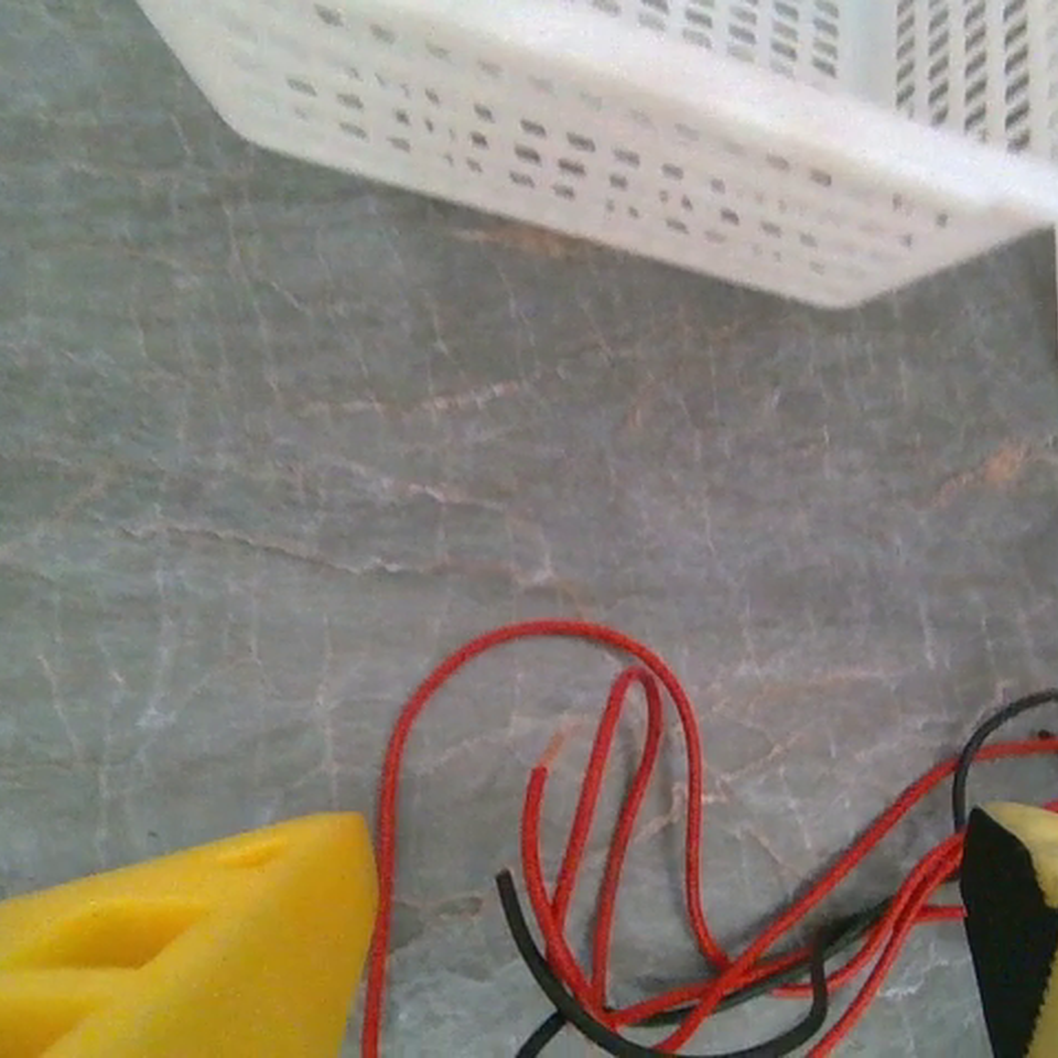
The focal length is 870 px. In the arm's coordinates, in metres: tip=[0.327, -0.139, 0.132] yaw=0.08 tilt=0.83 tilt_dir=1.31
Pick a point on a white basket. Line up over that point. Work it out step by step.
White basket: at (818, 153)
Spot straight below the gripper: (493, 834)
Gap right in the image: about 0.038 m
Gap up in the image: about 0.119 m
Image right, in the arm's axes = (cos(yaw), sin(yaw)) = (cos(0.08), sin(0.08)) = (0.997, 0.080)
Image up, in the arm's axes = (-sin(yaw), cos(yaw)) = (-0.080, 0.997)
Move = gap right * image right + gap up * image up = 0.038 * (0.997, 0.080) + 0.119 * (-0.080, 0.997) = (0.028, 0.122) m
Goal = tip + move = (0.327, -0.139) + (0.028, 0.122) = (0.355, -0.017) m
Length of the move = sqrt(0.028^2 + 0.122^2) = 0.125 m
Lined up to begin with (within 0.02 m)? 0.125 >= 0.02, so no
